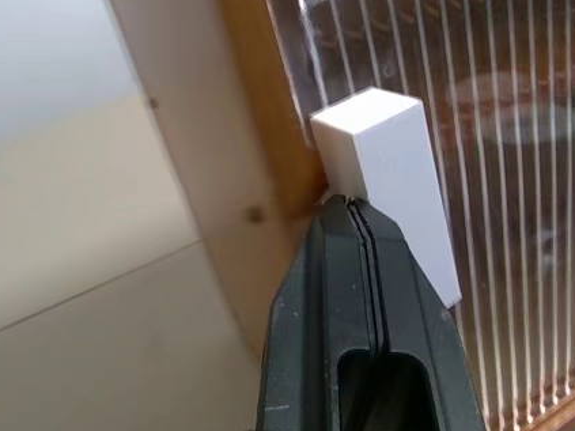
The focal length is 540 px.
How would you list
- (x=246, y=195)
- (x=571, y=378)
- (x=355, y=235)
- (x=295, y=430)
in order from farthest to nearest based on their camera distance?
(x=571, y=378)
(x=246, y=195)
(x=355, y=235)
(x=295, y=430)

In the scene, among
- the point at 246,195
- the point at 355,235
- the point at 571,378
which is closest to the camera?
the point at 355,235

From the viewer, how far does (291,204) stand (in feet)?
0.37

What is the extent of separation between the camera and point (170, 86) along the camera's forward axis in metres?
0.16

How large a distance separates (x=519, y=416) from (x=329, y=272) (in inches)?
5.01

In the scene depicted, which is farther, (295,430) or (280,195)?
(280,195)

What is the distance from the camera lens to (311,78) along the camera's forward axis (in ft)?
0.34

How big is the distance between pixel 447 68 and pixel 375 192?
0.04 metres

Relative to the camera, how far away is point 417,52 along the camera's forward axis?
0.364 ft

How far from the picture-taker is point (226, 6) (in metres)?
0.10

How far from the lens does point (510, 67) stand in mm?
118

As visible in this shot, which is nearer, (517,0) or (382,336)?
(382,336)

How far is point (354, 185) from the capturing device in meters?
0.10

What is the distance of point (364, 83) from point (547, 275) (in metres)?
0.08

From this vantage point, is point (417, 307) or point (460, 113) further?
point (460, 113)

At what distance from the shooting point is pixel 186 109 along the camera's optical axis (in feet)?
0.49

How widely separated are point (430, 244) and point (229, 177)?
0.06 m

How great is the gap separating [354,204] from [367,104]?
21 mm

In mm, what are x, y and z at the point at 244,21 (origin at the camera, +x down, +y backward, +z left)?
(-35, -96, 8)

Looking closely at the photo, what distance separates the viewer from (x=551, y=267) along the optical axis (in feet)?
0.49

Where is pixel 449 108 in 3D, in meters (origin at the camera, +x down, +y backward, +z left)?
(-0.024, -0.115, -0.035)

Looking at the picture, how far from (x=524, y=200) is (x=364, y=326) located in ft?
0.27

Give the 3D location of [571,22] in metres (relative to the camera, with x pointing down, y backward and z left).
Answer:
(-0.045, -0.120, -0.067)
